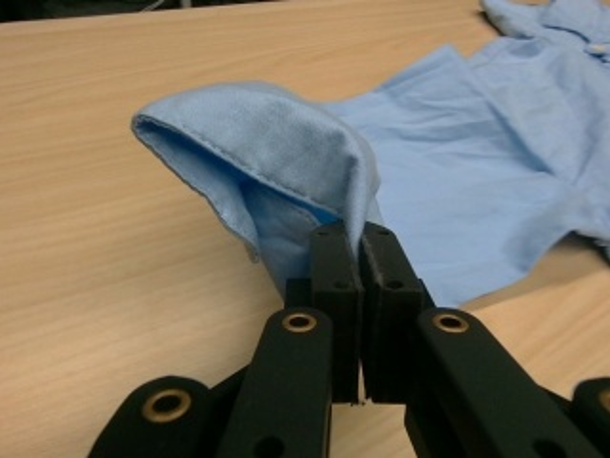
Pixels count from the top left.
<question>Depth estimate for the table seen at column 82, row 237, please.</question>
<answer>21 cm</answer>
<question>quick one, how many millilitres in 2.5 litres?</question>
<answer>2.5 litres is 2500 millilitres.</answer>
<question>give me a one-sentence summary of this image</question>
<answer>A black two-jaw gripper is pinching the end of a light blue piece of clothing that's lying on a wood-grain surface.</answer>
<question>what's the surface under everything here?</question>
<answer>A light wood-grain tabletop</answer>
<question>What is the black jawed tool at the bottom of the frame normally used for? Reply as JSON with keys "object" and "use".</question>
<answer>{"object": "gripper", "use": "grasping and holding objects"}</answer>
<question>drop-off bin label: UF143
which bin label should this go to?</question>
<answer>It should go to the bin labelled UF143.</answer>
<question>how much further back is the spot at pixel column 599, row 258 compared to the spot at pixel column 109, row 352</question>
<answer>6 cm</answer>
